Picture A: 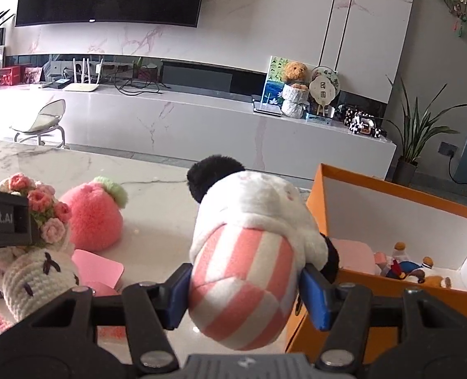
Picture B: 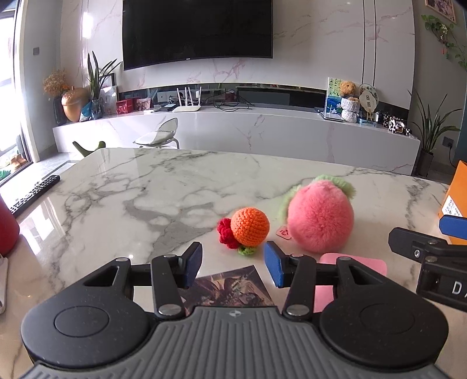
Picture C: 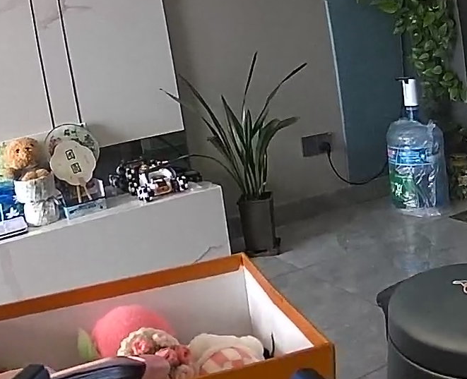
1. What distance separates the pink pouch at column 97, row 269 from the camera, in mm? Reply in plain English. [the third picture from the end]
The distance between the lens and the pink pouch at column 97, row 269 is 279 millimeters.
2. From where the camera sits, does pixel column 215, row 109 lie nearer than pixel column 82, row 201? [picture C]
No
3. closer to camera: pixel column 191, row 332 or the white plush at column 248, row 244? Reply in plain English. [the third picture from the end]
Of pixel column 191, row 332 and the white plush at column 248, row 244, the shallower in depth is the white plush at column 248, row 244.
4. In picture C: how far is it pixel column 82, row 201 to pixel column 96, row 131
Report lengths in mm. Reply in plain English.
Pixel column 82, row 201 and pixel column 96, row 131 are 282 millimeters apart.
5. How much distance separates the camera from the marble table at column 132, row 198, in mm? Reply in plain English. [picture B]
The marble table at column 132, row 198 has a depth from the camera of 327 millimeters.
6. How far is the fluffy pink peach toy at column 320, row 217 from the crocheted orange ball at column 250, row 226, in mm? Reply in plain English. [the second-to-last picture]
Straight-line distance, the fluffy pink peach toy at column 320, row 217 to the crocheted orange ball at column 250, row 226: 72 millimeters.
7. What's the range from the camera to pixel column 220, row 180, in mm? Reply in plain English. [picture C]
Measured from the camera, pixel column 220, row 180 is 2128 millimeters away.
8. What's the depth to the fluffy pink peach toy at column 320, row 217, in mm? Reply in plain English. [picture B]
The camera is separated from the fluffy pink peach toy at column 320, row 217 by 208 millimeters.
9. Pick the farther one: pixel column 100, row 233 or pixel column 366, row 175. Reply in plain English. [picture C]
Comparing pixel column 366, row 175 and pixel column 100, row 233, the more distant object is pixel column 366, row 175.
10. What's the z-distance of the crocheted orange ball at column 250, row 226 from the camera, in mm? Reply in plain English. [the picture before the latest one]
The crocheted orange ball at column 250, row 226 appears at a camera distance of 217 millimeters.
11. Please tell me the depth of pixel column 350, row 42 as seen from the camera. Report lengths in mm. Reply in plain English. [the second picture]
As far as I can tell, pixel column 350, row 42 is 1122 millimeters from the camera.
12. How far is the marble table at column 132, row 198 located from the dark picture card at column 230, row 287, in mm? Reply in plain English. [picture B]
The distance separating the marble table at column 132, row 198 and the dark picture card at column 230, row 287 is roughly 237 millimeters.
